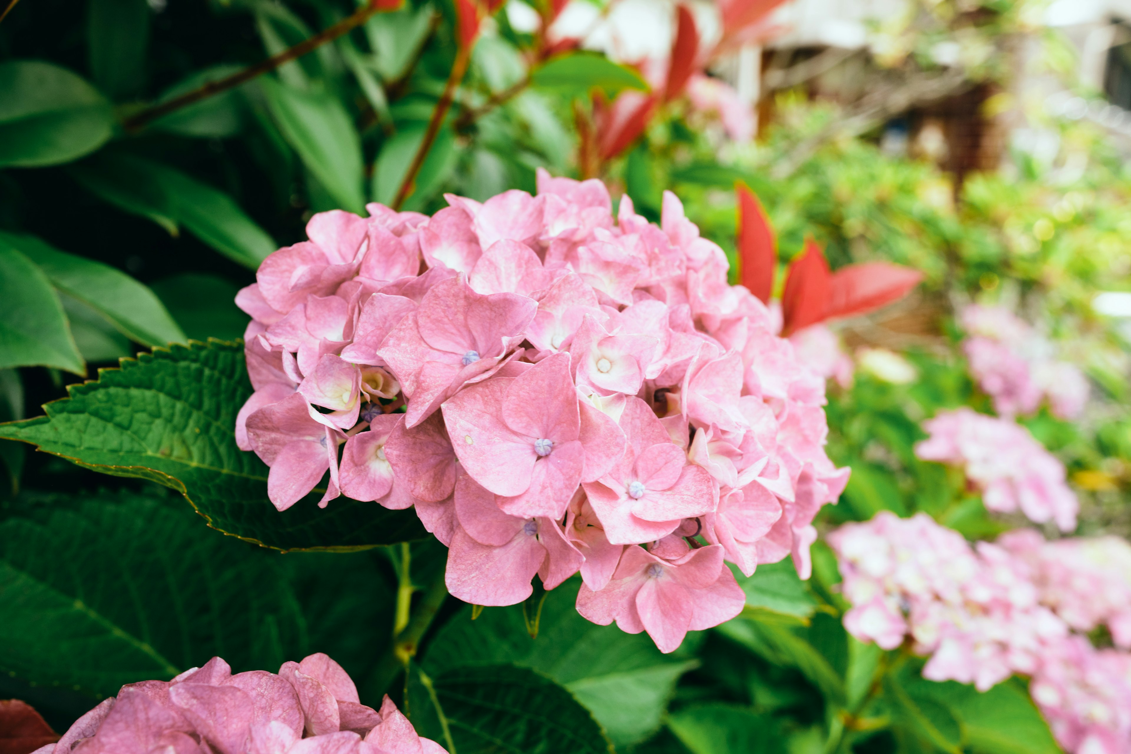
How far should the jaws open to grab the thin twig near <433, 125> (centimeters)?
0.5 centimeters
